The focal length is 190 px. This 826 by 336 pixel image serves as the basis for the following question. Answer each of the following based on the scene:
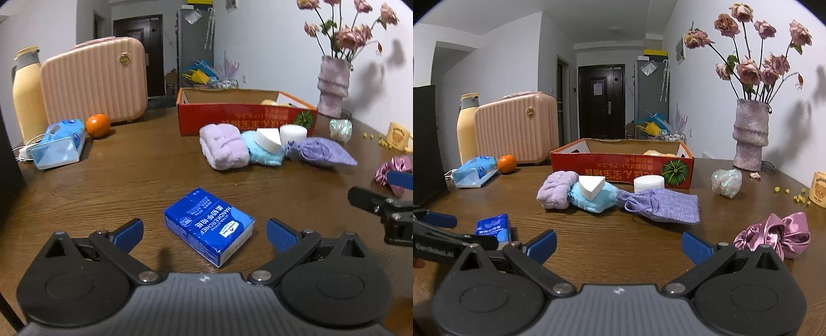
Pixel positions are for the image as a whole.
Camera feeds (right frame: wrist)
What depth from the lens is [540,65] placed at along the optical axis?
7.645 ft

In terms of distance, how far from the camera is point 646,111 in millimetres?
2895

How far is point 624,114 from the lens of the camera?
15.048 feet

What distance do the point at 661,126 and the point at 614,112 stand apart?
241.8cm

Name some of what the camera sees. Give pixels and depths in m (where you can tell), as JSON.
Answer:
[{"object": "iridescent pouch", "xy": [726, 182], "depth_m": 0.341}, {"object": "pink satin scrunchie", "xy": [774, 235], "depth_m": 0.163}, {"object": "yellow mug", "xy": [818, 188]}]

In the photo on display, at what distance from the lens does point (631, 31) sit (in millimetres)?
3065

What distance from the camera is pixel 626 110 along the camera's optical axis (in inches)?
179.15

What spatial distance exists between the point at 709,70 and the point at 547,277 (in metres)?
1.672

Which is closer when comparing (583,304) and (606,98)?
(583,304)

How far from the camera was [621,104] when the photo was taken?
4.493 m

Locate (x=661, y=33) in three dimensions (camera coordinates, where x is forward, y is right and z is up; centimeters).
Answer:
(274.0, 78.9, 293.3)

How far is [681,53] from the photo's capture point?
1784 mm

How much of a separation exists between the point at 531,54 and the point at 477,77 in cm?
112.0

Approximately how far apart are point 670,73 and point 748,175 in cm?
267.9

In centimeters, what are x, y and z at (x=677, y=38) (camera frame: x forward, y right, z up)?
(188.6, 76.2, 193.2)

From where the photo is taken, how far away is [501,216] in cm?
24.4

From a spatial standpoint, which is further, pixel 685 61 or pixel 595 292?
pixel 685 61

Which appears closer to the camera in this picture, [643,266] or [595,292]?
[595,292]
